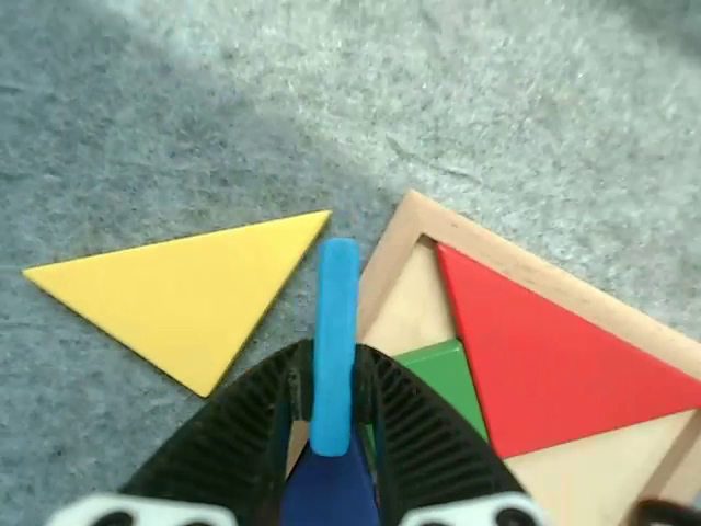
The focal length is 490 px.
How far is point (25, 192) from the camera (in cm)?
15.5
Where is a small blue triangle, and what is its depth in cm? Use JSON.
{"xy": [330, 490], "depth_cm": 15.3}
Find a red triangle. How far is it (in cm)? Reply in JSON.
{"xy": [559, 380], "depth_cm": 14.4}
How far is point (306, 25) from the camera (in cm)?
14.5
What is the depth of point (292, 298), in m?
0.16
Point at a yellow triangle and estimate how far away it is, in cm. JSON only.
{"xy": [183, 300], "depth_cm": 14.7}
